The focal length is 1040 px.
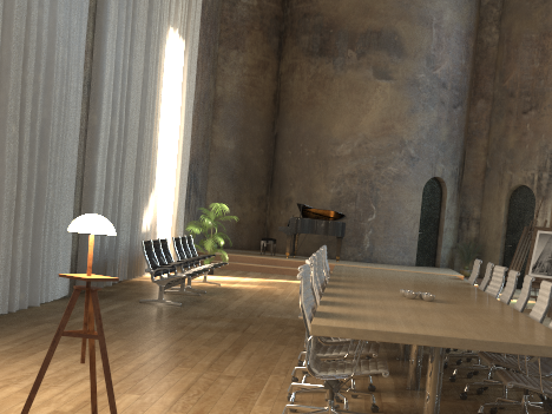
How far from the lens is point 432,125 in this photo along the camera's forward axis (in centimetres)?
2580

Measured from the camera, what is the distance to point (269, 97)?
2709cm

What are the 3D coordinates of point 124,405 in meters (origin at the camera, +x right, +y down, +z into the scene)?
(-1.02, 1.33, 6.95)

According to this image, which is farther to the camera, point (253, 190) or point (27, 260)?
point (253, 190)

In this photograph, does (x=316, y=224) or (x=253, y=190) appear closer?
(x=316, y=224)

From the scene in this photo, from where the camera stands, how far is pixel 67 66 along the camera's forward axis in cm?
1251

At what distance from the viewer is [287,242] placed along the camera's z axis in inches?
941

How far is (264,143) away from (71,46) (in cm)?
1467

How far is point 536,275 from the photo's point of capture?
1718 centimetres

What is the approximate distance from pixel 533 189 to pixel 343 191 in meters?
4.74

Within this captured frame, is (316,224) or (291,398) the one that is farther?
(316,224)

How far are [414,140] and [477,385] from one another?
696 inches

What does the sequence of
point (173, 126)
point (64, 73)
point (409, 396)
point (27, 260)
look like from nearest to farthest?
1. point (409, 396)
2. point (27, 260)
3. point (64, 73)
4. point (173, 126)

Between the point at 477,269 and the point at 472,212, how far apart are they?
588 inches

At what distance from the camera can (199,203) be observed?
2498 centimetres

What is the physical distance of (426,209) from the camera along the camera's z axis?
85.6 feet

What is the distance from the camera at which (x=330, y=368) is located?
21.2 ft

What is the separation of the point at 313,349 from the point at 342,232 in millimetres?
18050

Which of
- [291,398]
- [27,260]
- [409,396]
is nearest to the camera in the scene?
[291,398]

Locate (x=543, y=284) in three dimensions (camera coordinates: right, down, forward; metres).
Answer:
(2.20, 0.64, 8.39)

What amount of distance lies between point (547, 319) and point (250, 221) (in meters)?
11.0

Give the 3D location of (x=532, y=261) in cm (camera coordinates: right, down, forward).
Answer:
(434, 91, 1730)

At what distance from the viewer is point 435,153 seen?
85.0 ft
